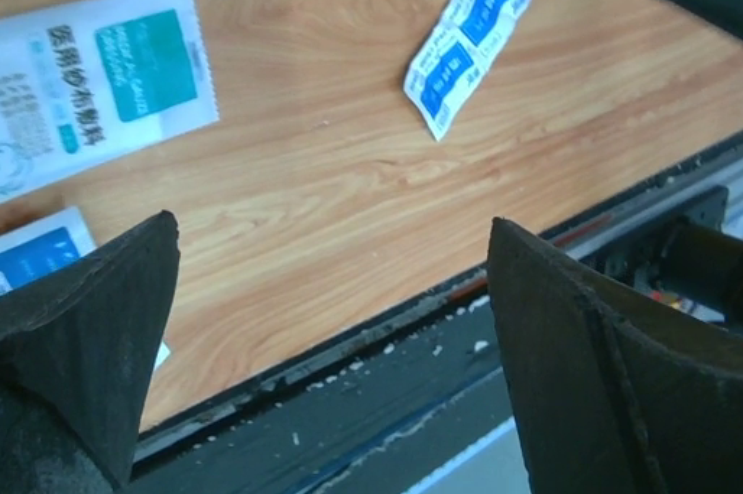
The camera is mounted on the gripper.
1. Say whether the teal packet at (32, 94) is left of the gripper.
yes
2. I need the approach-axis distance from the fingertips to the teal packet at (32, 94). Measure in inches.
Close to 3 inches.
